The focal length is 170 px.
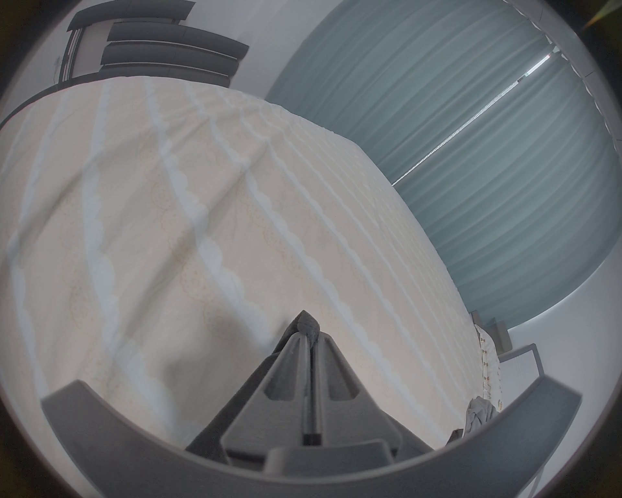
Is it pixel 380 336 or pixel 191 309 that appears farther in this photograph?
pixel 380 336

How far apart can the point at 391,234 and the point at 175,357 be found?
1.391 ft

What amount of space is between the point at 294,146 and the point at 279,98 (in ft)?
5.878

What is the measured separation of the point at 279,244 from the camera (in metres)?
0.154

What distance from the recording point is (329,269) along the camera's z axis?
0.586 feet

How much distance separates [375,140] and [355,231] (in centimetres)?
123.9

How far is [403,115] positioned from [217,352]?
1.508 m

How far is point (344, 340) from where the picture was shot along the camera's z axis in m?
0.143

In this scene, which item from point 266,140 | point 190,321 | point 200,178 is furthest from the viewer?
point 266,140

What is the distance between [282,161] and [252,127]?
9.2 centimetres

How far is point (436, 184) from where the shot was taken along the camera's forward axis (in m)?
0.975

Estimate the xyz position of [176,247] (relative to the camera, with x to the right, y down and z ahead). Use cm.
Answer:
(-8.8, -0.1, 9.3)

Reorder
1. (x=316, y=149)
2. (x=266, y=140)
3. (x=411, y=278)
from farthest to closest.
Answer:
(x=316, y=149) > (x=411, y=278) > (x=266, y=140)

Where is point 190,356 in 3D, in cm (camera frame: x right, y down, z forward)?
(-6.7, 6.0, 7.1)

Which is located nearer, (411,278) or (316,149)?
(411,278)

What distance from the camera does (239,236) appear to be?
0.131 meters

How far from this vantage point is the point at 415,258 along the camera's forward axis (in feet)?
1.407

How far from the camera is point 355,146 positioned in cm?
84.9

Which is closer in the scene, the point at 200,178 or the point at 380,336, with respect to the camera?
the point at 200,178

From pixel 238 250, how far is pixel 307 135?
410mm

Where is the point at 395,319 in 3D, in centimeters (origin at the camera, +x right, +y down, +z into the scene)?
(12.0, 10.0, 21.0)

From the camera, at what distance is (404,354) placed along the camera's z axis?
18.6 cm

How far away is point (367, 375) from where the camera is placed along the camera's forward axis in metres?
0.136
